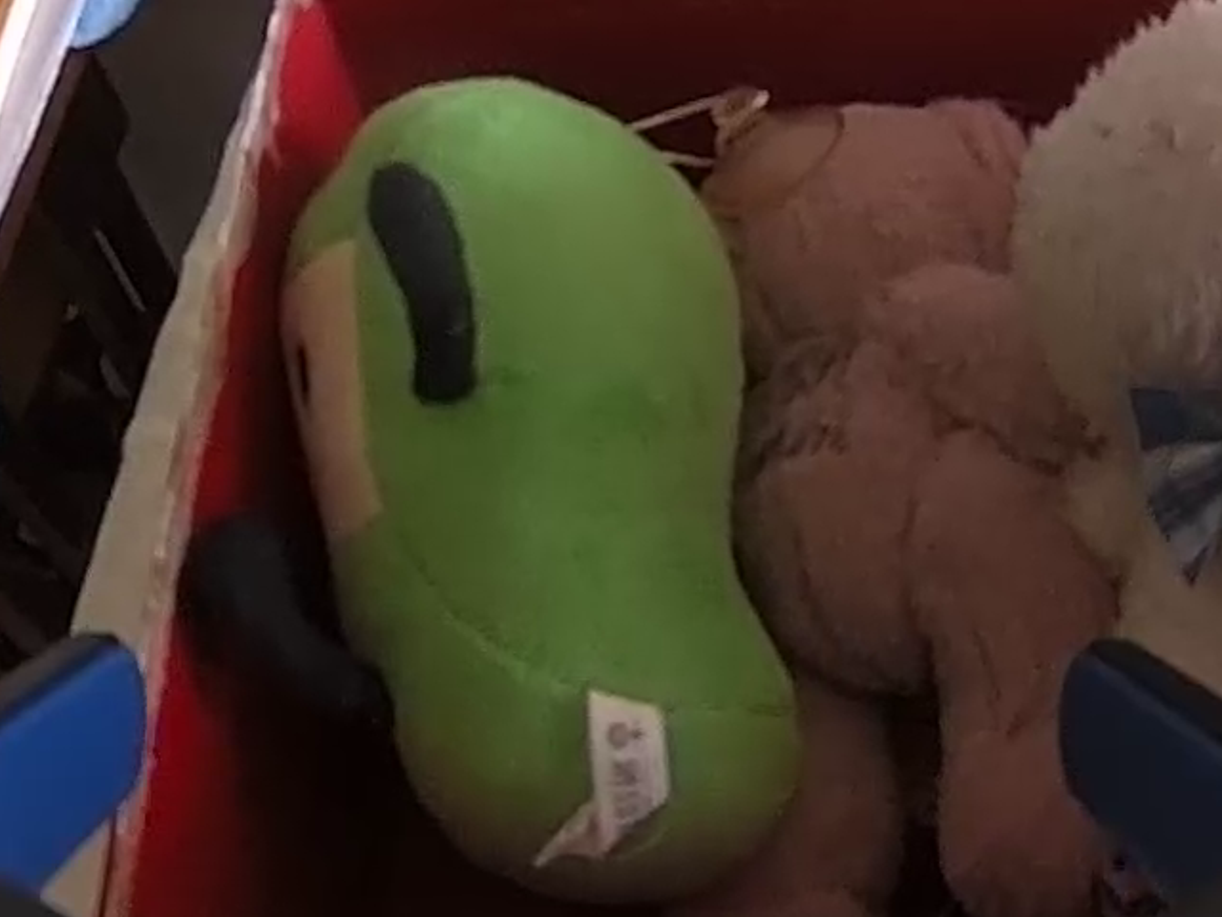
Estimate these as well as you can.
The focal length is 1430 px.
Input: If x runs from the photo's left edge rightward, is the brown plush @ (909, 554)'s x minus the green plush @ (516, 348)'s x positive?
Output: yes
Input: If this photo were flipped vertically, top to bottom, would the green plush @ (516, 348) be on the right or left side of the brown plush @ (909, 554)?
Output: left
Input: Would a person facing the camera need to reach to their right to get the red box @ (272, 866)?
Output: yes
